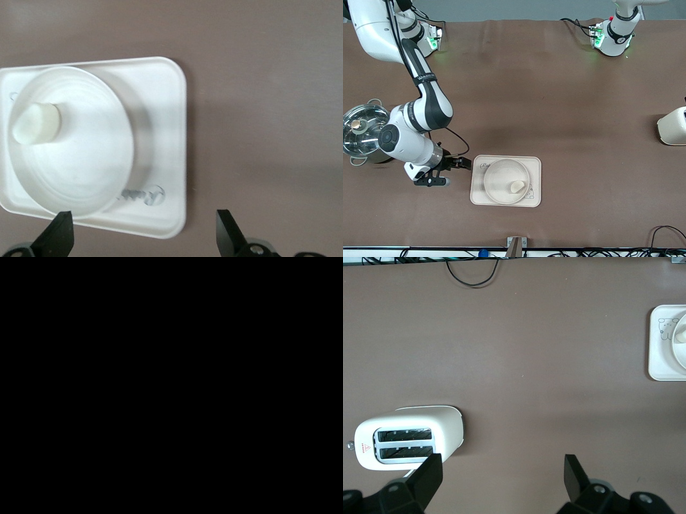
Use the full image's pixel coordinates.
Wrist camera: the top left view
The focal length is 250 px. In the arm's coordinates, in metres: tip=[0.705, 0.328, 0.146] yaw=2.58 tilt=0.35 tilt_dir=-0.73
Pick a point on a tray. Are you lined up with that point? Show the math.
Tray: pixel (163, 130)
Spot straight below the gripper: (191, 167)
Offset right in the image ≈ -0.034 m
Offset up in the image ≈ 0.044 m
Image right, in the arm's axes = (cos(yaw), sin(yaw)) = (cos(2.58), sin(2.58)) = (-0.846, 0.533)
Image up, in the arm's axes = (-sin(yaw), cos(yaw)) = (-0.533, -0.846)
Move = offset right × image right + offset up × image up = -0.034 × (-0.846, 0.533) + 0.044 × (-0.533, -0.846) = (0.005, -0.055) m
New position = tip + move = (0.705, 0.328) + (0.005, -0.055) = (0.710, 0.273) m
Distance to move = √(0.005² + (-0.055)²) = 0.055 m
Lined up (within 0.02 m)? 0.055 ≥ 0.02, so no
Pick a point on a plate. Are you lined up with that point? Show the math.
Plate: pixel (82, 156)
Spot straight below the gripper: (191, 167)
Offset right in the image ≈ -0.151 m
Offset up in the image ≈ 0.005 m
Image right, in the arm's axes = (cos(yaw), sin(yaw)) = (cos(2.58), sin(2.58)) = (-0.846, 0.533)
Image up, in the arm's axes = (-sin(yaw), cos(yaw)) = (-0.533, -0.846)
Move = offset right × image right + offset up × image up = -0.151 × (-0.846, 0.533) + 0.005 × (-0.533, -0.846) = (0.125, -0.085) m
New position = tip + move = (0.705, 0.328) + (0.125, -0.085) = (0.830, 0.243) m
Distance to move = √(0.125² + (-0.085)²) = 0.151 m
Lined up (within 0.02 m)? 0.151 ≥ 0.02, so no
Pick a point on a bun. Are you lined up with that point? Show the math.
Bun: pixel (36, 124)
Spot straight below the gripper: (191, 167)
Offset right in the image ≈ -0.196 m
Offset up in the image ≈ 0.053 m
Image right, in the arm's axes = (cos(yaw), sin(yaw)) = (cos(2.58), sin(2.58)) = (-0.846, 0.533)
Image up, in the arm's axes = (-sin(yaw), cos(yaw)) = (-0.533, -0.846)
Move = offset right × image right + offset up × image up = -0.196 × (-0.846, 0.533) + 0.053 × (-0.533, -0.846) = (0.138, -0.149) m
New position = tip + move = (0.705, 0.328) + (0.138, -0.149) = (0.843, 0.179) m
Distance to move = √(0.138² + (-0.149)²) = 0.203 m
Lined up (within 0.02 m)? 0.203 ≥ 0.02, so no
